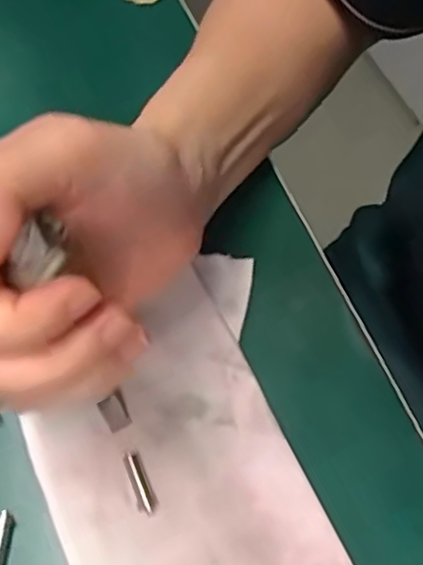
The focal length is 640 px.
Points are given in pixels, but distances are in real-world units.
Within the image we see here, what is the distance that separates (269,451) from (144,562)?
0.194ft

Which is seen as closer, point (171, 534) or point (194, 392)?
point (171, 534)

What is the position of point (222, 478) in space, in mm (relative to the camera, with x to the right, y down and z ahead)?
(4, 71, 236)

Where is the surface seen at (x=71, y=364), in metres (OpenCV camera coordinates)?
(-0.038, 0.022, 0.174)

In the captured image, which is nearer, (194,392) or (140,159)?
(140,159)

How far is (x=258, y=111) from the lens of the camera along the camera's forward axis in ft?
0.86

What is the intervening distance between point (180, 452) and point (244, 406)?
30 millimetres

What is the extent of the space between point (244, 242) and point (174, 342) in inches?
2.13

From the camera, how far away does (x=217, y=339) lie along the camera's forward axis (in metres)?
0.26

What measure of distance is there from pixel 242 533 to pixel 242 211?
12.9cm

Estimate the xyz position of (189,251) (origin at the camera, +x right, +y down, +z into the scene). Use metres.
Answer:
(-0.008, -0.011, 0.223)

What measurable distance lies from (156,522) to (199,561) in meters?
0.02

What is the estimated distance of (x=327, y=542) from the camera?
8.91 inches

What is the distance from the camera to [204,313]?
0.870ft

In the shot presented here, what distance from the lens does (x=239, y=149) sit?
251 mm

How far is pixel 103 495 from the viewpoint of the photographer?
22.7 cm

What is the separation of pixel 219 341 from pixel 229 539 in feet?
0.24

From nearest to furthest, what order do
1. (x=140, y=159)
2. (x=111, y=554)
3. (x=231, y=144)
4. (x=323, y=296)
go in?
(x=140, y=159) → (x=111, y=554) → (x=231, y=144) → (x=323, y=296)

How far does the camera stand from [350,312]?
10.74 inches

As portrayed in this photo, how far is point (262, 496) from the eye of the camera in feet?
0.77

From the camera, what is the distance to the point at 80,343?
174mm

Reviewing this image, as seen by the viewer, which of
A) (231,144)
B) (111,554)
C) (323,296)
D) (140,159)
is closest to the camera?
(140,159)

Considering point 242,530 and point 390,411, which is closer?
point 242,530
